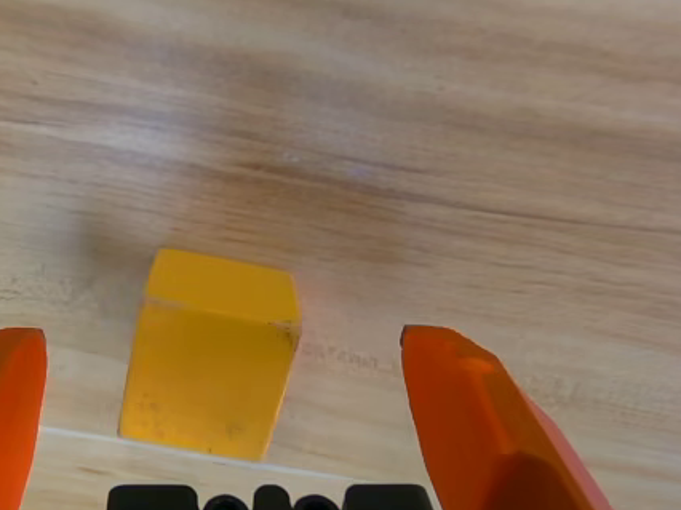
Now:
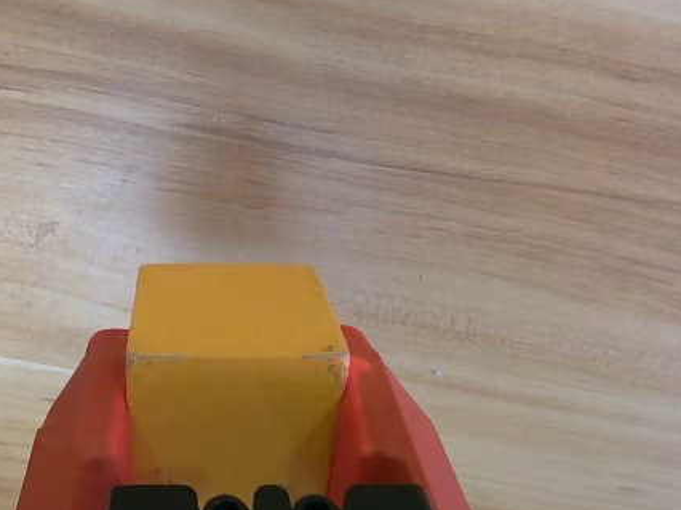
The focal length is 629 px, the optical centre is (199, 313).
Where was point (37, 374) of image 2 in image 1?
[69, 442]
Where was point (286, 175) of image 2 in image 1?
[369, 222]
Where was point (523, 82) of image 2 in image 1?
[665, 110]
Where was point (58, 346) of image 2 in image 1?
[95, 411]
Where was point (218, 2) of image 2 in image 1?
[293, 18]
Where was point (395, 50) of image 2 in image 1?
[509, 74]
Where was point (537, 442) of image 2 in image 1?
out of view
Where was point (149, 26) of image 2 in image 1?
[208, 48]
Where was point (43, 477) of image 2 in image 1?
on the gripper
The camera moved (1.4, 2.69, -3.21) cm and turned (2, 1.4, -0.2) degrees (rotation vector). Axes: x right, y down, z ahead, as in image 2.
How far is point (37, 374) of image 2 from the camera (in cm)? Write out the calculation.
Match in image 1: (69, 442)
Lens distortion: small
Corrected for the turn = (69, 442) rotated by (-2, -1.4, 0.2) degrees = (51, 465)
Parallax in y = 465 - 374 = 91 px
Pixels from centre = 465 - 313 = 152 px
Depth = (focal length * move down - pixels from centre * move ahead) / parallax = (629 * 2.69 - 152 * (-3.21)) / 91 = (1692.01 - (-487.92)) / 91 = 2179.93 / 91 = 24.0 cm
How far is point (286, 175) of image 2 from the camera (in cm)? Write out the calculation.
Match in image 1: (369, 222)
Lens distortion: small
Corrected for the turn = (369, 222) rotated by (-2, -1.4, 0.2) degrees = (352, 245)
Parallax in y = 245 - 175 = 70 px
Pixels from centre = 245 - 313 = -68 px
Depth = (focal length * move down - pixels from centre * move ahead) / parallax = (629 * 2.69 - (-68) * (-3.21)) / 70 = (1692.01 - 218.28) / 70 = 1473.73 / 70 = 21.1 cm
